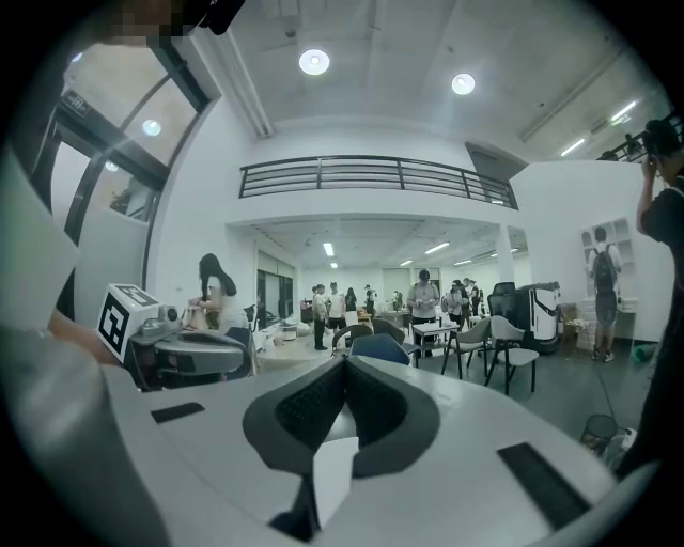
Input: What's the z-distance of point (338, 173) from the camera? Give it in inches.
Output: 117
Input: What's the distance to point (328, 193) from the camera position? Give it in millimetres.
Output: 2702
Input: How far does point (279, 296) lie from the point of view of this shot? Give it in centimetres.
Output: 573
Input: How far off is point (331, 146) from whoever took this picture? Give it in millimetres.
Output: 3206
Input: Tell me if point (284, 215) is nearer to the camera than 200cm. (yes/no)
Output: no
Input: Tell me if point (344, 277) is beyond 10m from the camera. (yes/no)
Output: no
